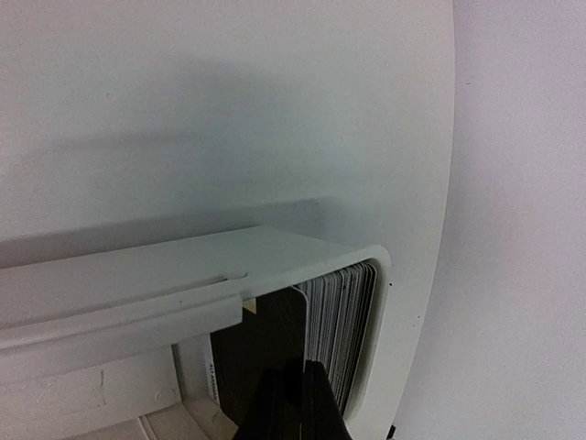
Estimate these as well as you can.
**Question:** Measured from the camera, is the surface at (422,148) farther than the surface at (374,195)? Answer in JSON.
**Answer:** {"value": true}

**Question:** Next, the distance between the surface at (352,295) and the surface at (374,195). [centimeters] A rough figure will do. Answer in JSON.
**Answer:** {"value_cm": 12}

**Question:** Could you tell me how far apart the surface at (57,299) and the surface at (490,216) really are (centimeters)? A rough figure will do. Answer in JSON.
**Answer:** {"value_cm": 35}

